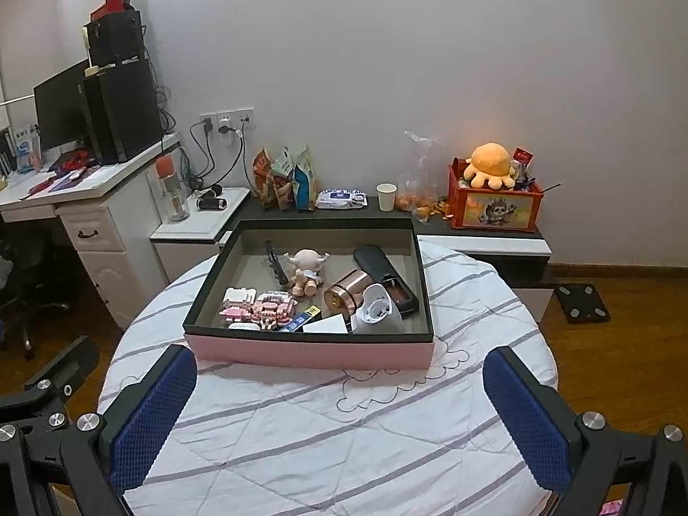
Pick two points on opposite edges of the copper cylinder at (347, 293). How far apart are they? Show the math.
True size ≈ 6.7 cm
Endpoints: (330, 311), (367, 273)
Size in pixels = √((367 − 330)² + (311 − 273)²) = 53 px
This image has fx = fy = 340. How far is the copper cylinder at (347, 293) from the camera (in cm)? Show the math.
Distance = focal length × true size / size in pixels = 340 × 6.7 / 53 = 43.0 cm
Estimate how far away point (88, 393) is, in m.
1.070
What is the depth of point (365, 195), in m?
1.349
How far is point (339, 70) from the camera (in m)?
1.121
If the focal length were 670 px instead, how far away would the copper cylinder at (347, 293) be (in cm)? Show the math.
Distance = focal length × true size / size in pixels = 670 × 6.7 / 53 = 84.7 cm
